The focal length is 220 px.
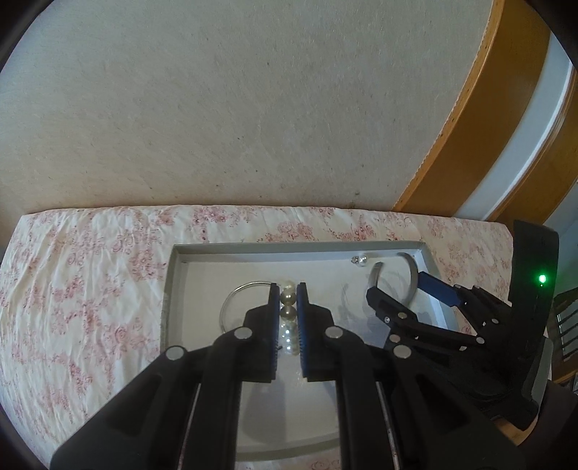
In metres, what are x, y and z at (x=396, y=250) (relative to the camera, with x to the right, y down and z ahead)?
(0.136, 0.017, 0.256)

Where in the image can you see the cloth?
(90, 282)

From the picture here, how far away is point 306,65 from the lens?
16.0 centimetres

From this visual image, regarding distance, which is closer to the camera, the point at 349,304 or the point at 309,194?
the point at 349,304

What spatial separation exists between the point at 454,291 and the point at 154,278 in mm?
294

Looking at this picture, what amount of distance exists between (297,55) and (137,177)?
0.230 metres

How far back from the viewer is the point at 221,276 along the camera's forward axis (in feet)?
0.689

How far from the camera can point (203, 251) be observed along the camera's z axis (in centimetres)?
20.3

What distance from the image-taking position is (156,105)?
16.3 centimetres

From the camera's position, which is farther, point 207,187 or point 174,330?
point 207,187

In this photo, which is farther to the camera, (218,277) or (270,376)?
(218,277)

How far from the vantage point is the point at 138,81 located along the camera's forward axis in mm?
136

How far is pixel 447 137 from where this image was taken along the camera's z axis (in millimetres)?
217

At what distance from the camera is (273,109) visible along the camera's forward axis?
19.5cm

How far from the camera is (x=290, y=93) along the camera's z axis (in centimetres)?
18.3

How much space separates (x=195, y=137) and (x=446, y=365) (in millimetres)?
283

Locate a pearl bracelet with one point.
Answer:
(288,297)

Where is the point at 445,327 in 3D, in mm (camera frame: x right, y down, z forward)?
(190, 111, 202)

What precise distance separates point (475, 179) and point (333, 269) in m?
0.323
